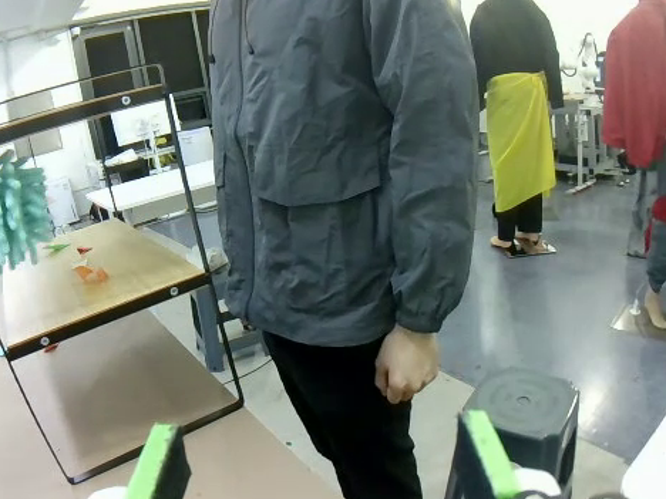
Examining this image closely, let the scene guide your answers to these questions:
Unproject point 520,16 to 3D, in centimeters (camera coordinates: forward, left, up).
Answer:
(256.1, -106.4, 132.0)

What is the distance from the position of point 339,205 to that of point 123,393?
0.362 m

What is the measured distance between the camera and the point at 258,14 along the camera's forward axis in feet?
2.020

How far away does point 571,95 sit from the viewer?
371.2 cm

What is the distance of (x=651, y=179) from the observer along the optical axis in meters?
2.413

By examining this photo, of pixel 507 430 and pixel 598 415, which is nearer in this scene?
pixel 507 430

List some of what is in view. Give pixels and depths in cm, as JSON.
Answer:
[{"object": "grey jacket", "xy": [342, 142], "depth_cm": 61.5}, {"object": "black stool", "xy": [527, 420], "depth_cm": 107.0}, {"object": "shelf", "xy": [87, 286], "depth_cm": 49.2}]

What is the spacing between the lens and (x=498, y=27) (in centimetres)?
260.3

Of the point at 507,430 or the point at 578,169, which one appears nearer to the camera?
the point at 507,430

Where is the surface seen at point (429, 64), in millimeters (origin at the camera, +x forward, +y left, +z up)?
(519, -104, 198)

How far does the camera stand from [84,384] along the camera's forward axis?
61.3cm

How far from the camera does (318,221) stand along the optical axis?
2.147 feet

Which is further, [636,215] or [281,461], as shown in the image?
[636,215]

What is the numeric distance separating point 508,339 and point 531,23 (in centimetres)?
176.7

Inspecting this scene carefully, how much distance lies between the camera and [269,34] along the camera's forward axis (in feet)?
1.988

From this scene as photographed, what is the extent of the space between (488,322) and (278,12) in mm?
2009

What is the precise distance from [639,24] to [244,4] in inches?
71.38

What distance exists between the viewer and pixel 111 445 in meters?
0.489
